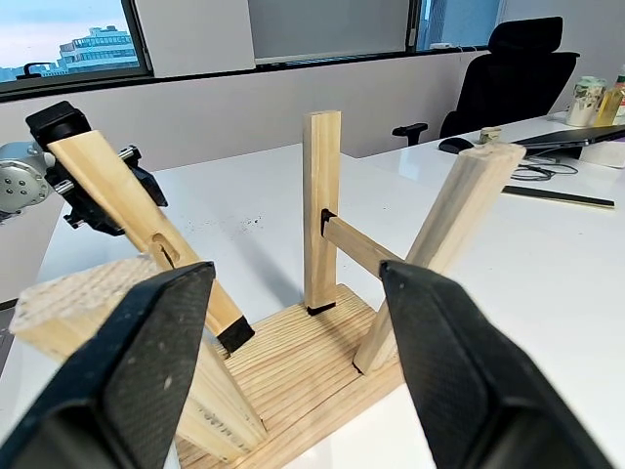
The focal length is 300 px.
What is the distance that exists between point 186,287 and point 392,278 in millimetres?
61

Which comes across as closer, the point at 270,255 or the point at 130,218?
the point at 130,218

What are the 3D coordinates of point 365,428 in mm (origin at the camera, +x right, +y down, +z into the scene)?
(51, 152, 255)

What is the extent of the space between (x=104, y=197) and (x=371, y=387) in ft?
0.90

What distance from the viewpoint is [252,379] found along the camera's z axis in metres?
0.27

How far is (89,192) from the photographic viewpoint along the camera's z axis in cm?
23.1

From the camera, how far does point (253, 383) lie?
0.27 meters

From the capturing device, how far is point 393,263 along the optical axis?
0.325ft

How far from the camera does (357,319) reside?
327 millimetres

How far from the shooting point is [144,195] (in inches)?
9.93

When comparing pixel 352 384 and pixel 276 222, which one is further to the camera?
pixel 276 222

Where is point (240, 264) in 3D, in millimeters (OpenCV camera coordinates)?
(-104, 20, 471)

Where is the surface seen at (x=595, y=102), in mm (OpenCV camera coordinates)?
(893, -461, 899)

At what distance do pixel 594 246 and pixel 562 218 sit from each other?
0.295 ft

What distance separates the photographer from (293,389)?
260mm

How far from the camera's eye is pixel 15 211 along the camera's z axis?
301 mm

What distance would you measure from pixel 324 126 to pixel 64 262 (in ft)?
1.72

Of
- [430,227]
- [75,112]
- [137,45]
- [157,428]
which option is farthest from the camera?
[137,45]

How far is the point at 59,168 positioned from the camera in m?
0.24

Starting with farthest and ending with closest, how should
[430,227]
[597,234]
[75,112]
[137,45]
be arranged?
1. [137,45]
2. [597,234]
3. [75,112]
4. [430,227]

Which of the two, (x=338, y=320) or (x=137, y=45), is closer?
(x=338, y=320)

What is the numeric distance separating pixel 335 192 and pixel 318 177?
2.2cm

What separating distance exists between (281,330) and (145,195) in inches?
7.30
